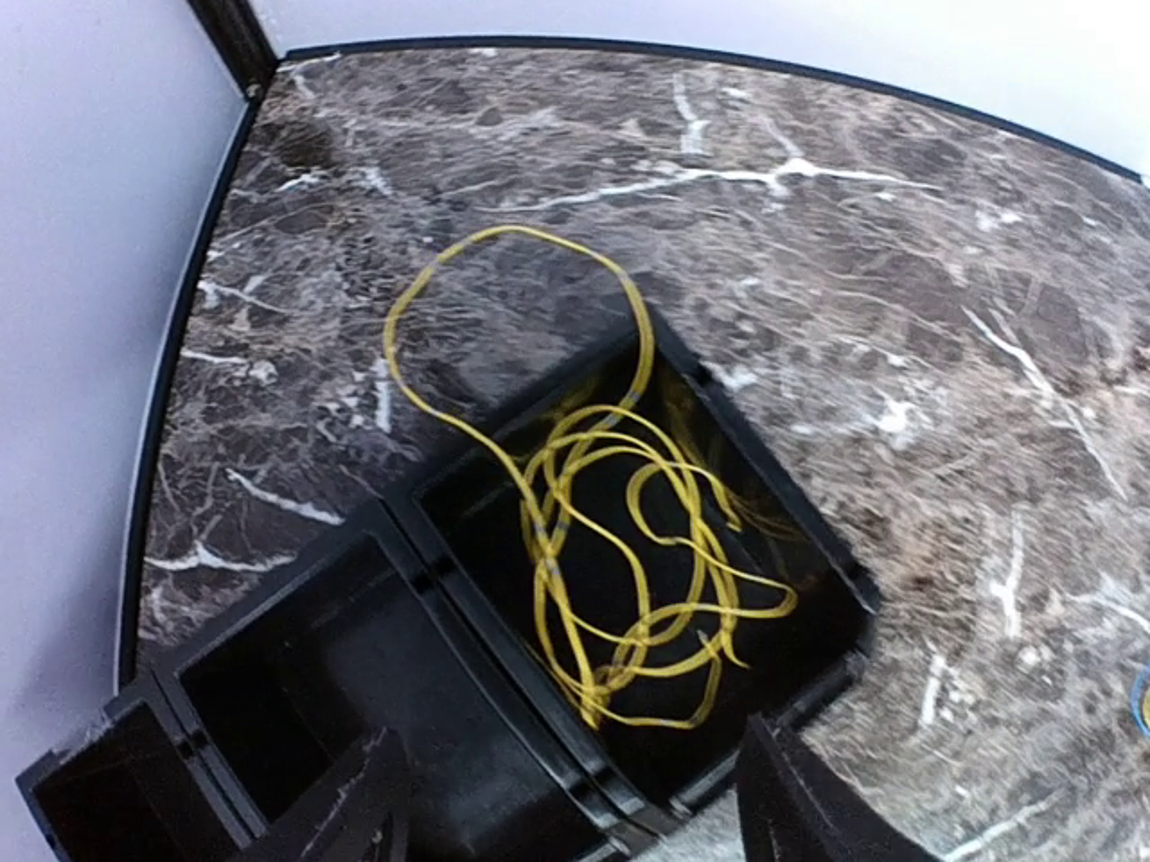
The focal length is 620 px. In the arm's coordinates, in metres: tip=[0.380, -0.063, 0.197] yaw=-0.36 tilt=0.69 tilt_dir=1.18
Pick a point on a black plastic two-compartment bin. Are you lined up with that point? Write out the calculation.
Black plastic two-compartment bin: pixel (680, 767)
Where the gripper would land if it went straight down: (563, 669)
Error right in the image ~ 0.051 m
Error up in the image ~ -0.050 m
Image right, in the arm's axes = (cos(yaw), sin(yaw)) = (cos(-0.36), sin(-0.36)) = (0.936, -0.352)
Image up, in the arm's axes = (-sin(yaw), cos(yaw)) = (0.352, 0.936)
Move = error right * image right + error up * image up = 0.051 * (0.936, -0.352) + (-0.050) * (0.352, 0.936) = (0.030, -0.065) m
Goal = tip + move = (0.380, -0.063) + (0.030, -0.065) = (0.410, -0.128) m
Distance to move = sqrt(0.030**2 + (-0.065)**2) = 0.072 m
Lined up (within 0.02 m)? 0.072 >= 0.02, so no
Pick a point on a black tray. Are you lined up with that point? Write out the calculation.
Black tray: pixel (336, 650)
Where the gripper would land if it went straight down: (563, 669)
Error right in the image ~ -0.106 m
Error up in the image ~ 0.002 m
Image right, in the arm's axes = (cos(yaw), sin(yaw)) = (cos(-0.36), sin(-0.36)) = (0.936, -0.352)
Image up, in the arm's axes = (-sin(yaw), cos(yaw)) = (0.352, 0.936)
Move = error right * image right + error up * image up = -0.106 * (0.936, -0.352) + 0.002 * (0.352, 0.936) = (-0.099, 0.039) m
Goal = tip + move = (0.380, -0.063) + (-0.099, 0.039) = (0.281, -0.024) m
Distance to move = sqrt((-0.099)**2 + 0.039**2) = 0.106 m
Lined up (within 0.02 m)? 0.106 >= 0.02, so no
